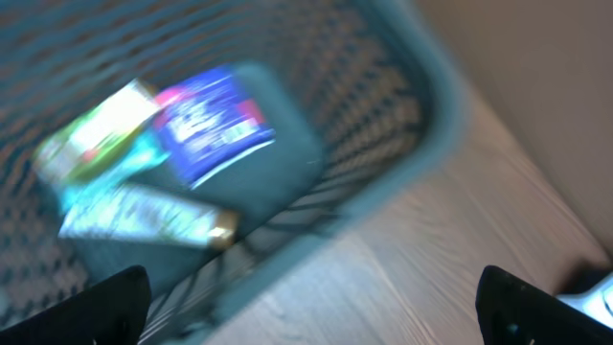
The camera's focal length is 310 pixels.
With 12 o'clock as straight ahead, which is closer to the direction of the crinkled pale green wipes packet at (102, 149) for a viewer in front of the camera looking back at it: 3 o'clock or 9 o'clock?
3 o'clock.
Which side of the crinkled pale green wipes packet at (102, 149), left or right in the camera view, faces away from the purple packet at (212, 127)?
Left.
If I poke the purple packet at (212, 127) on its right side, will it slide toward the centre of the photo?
No.
